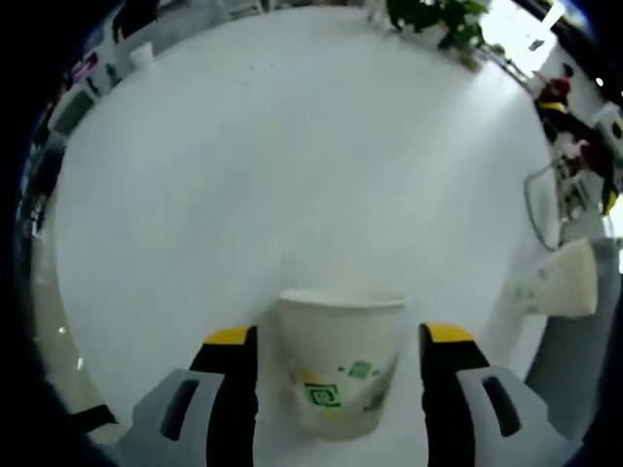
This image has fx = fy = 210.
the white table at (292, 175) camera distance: 7.1 inches.
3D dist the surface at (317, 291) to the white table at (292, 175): 4.1 inches.
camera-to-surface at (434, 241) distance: 7.2 inches.
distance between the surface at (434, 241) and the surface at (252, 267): 6.4 inches.
